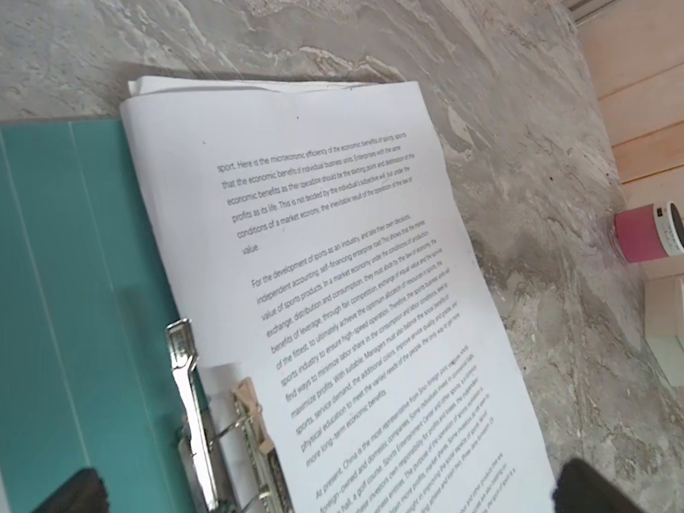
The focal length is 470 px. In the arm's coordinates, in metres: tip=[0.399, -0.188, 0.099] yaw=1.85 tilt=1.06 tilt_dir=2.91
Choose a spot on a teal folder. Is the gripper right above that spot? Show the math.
Teal folder: at (59, 294)
Spot straight below the gripper: (154, 472)
Gap right in the image ≈ -0.038 m
Gap up in the image ≈ 0.049 m
Image right, in the arm's axes = (cos(yaw), sin(yaw)) = (cos(1.85), sin(1.85)) = (-0.276, 0.961)
Image up, in the arm's axes = (-sin(yaw), cos(yaw)) = (-0.961, -0.276)
Move = gap right × image right + gap up × image up = -0.038 × (-0.276, 0.961) + 0.049 × (-0.961, -0.276) = (-0.037, -0.050) m
Goal = tip + move = (0.399, -0.188) + (-0.037, -0.050) = (0.362, -0.238) m
Distance to move = √((-0.037)² + (-0.050)²) = 0.062 m
Lined up (within 0.02 m)? 0.062 ≥ 0.02, so no
